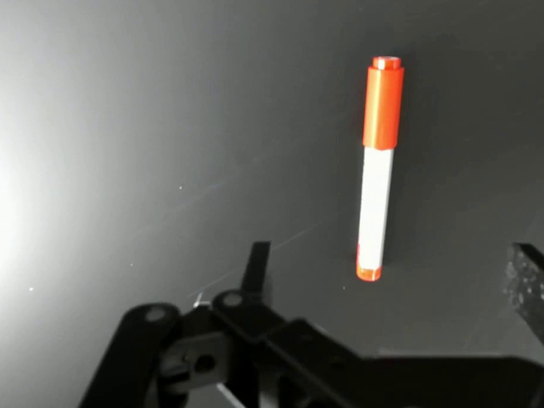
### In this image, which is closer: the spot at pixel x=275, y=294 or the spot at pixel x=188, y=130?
the spot at pixel x=188, y=130

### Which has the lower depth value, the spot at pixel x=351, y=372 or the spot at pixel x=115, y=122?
the spot at pixel x=351, y=372

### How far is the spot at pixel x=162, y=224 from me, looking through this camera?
approximately 29.5 cm

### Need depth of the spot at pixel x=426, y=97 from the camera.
approximately 24.6 cm

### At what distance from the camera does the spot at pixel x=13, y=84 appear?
approximately 26.4 cm

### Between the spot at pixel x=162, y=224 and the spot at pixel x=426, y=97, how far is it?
approximately 18.5 cm

